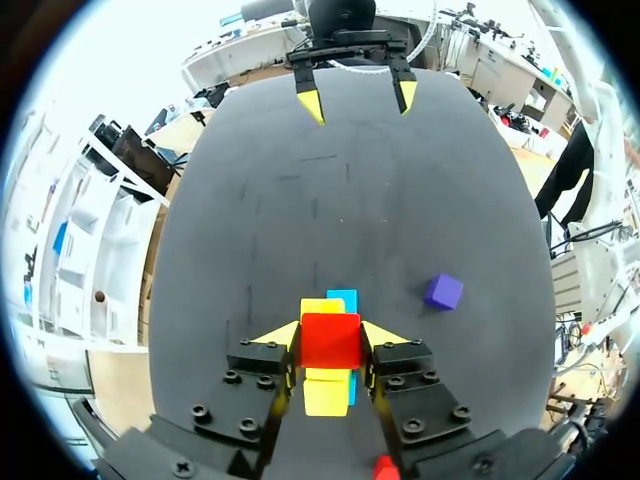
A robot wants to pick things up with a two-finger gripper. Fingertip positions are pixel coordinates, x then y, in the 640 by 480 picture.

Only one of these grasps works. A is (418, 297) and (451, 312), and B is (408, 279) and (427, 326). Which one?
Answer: A

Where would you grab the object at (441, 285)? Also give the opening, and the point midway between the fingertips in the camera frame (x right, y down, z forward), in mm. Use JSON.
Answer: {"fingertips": [[420, 284], [457, 302]], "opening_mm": 54, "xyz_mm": [125, 56, 212]}

